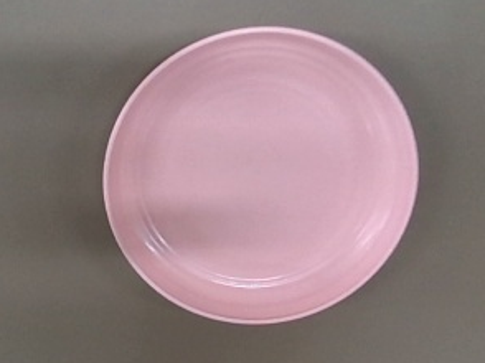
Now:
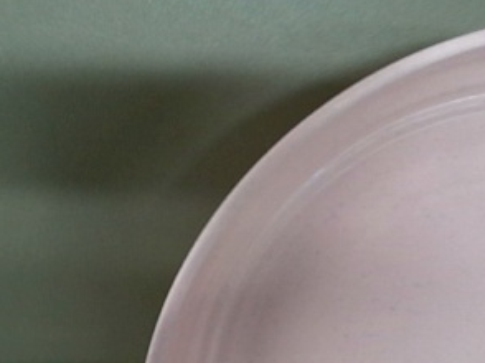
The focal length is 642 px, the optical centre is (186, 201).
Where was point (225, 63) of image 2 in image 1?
[142, 46]
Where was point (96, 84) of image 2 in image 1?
[91, 59]
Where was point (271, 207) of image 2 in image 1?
[164, 103]
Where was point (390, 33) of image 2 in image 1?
[207, 30]
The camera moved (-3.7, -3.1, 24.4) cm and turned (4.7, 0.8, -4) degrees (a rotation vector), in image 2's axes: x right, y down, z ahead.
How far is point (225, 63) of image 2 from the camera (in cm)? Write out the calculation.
In image 1: (142, 46)
Lens distortion: small
With the camera's turn undone = (142, 46) rotated by (-4.7, -0.8, 4) degrees = (143, 98)
Disparity in x = 143 − 225 = -82 px
Pixels from centre = 143 − 186 = -43 px
Depth = (focal length × move right − pixels from centre × move ahead) ÷ disparity = (642 × (-3.7) − (-43) × 24.4) ÷ (-82) = (-2375.4 − (-1049.2)) ÷ (-82) = -1326.2 ÷ (-82) = 16.2 cm
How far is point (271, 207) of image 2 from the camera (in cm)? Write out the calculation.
In image 1: (164, 103)
Lens distortion: small
With the camera's turn undone = (164, 103) rotated by (-4.7, -0.8, 4) degrees = (160, 155)
Disparity in x = 160 − 271 = -111 px
Pixels from centre = 160 − 186 = -26 px
Depth = (focal length × move right − pixels from centre × move ahead) ÷ disparity = (642 × (-3.7) − (-26) × 24.4) ÷ (-111) = (-2375.4 − (-634.4)) ÷ (-111) = -1741 ÷ (-111) = 15.7 cm
